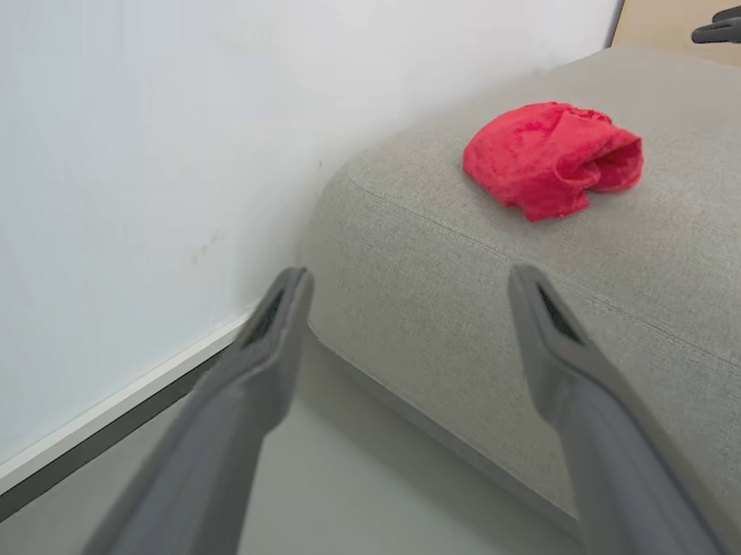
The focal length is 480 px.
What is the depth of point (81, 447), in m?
0.536
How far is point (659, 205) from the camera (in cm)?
45.8
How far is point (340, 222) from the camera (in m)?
0.521
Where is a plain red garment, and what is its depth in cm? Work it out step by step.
Pixel: (550, 153)
Edge pixels: (479, 184), (628, 132)
Apparent size = sqrt((628 - 479)**2 + (184 - 132)**2) = 158 px
True size ~ 13.5 cm
Depth = focal length * true size / apparent size = 480 * 13.5 / 158 = 41.0 cm
